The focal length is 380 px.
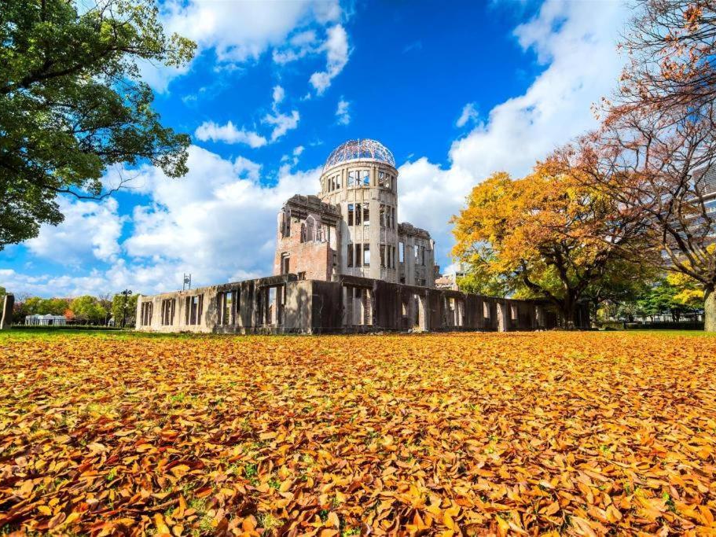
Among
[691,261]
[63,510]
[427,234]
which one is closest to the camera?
[63,510]

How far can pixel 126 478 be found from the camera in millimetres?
2795

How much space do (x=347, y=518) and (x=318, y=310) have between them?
13616mm

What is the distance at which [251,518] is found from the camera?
2.38m

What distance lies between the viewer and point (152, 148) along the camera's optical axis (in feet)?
58.8

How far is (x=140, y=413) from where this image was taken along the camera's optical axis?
13.4ft

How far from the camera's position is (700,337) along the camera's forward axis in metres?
14.3

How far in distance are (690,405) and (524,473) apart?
3.49 meters

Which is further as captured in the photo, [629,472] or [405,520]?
[629,472]

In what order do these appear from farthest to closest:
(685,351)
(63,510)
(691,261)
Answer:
(691,261)
(685,351)
(63,510)

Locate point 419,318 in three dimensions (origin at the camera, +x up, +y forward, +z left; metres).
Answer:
(-2.86, 21.55, -3.48)

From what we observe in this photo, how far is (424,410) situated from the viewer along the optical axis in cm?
444

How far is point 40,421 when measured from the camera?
12.4 ft

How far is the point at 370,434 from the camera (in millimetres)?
3742

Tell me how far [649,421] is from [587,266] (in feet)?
81.1

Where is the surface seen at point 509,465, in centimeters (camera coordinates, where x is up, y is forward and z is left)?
(-162, 310, -124)

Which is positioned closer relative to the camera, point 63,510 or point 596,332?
point 63,510

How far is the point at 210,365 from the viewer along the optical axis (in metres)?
6.82

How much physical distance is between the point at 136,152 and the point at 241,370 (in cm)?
1577

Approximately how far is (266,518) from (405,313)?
18.2 metres

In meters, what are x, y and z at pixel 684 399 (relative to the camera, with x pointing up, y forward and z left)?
(-1.76, 5.12, -4.40)

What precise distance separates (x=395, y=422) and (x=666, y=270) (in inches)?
884
